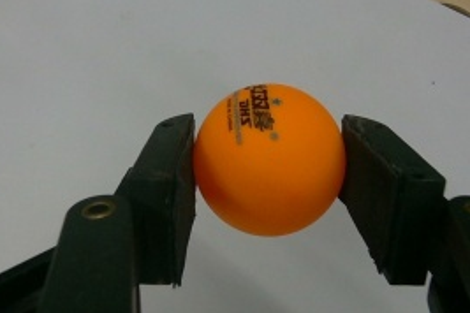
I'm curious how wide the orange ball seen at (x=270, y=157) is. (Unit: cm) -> About 3.5 centimetres.
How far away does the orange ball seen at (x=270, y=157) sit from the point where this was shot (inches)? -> About 3.2 inches.
